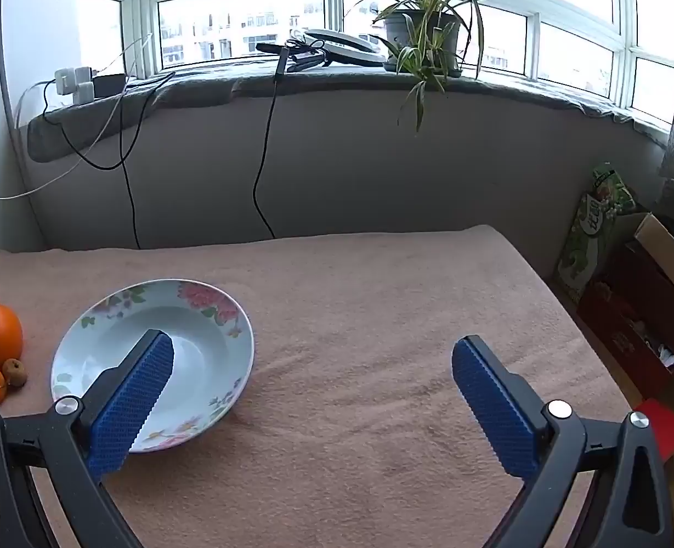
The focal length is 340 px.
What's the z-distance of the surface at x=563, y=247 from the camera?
70.5 cm
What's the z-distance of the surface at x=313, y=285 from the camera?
35.2 cm
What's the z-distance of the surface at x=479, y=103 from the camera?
47.6 cm
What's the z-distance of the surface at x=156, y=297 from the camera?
29.0 cm
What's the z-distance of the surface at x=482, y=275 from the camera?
36.3 cm
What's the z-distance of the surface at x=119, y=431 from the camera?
6.8 cm
